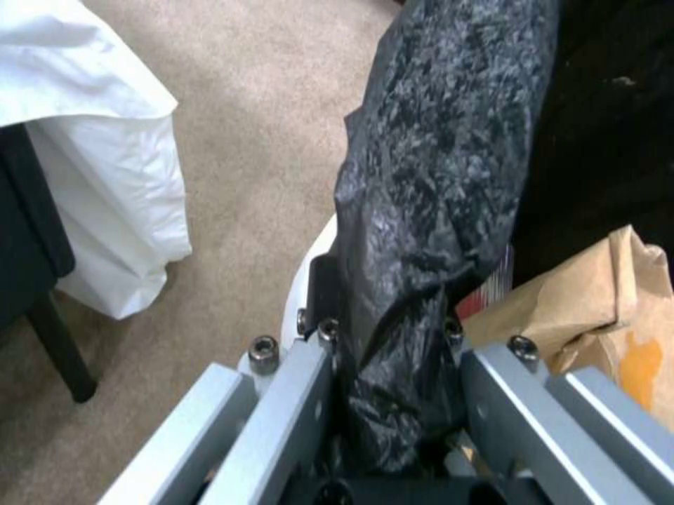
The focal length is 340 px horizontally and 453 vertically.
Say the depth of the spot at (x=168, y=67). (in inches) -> 33 in
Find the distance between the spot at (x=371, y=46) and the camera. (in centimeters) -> 116 cm
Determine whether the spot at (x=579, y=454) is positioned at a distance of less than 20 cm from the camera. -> Yep
